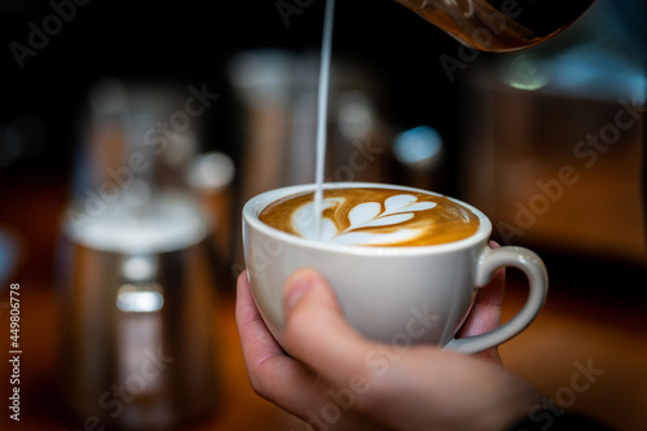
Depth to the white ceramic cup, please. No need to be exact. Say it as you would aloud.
Three hundred seventy-nine millimetres.
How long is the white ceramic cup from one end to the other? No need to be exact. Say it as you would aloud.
One hundred twenty-two millimetres.
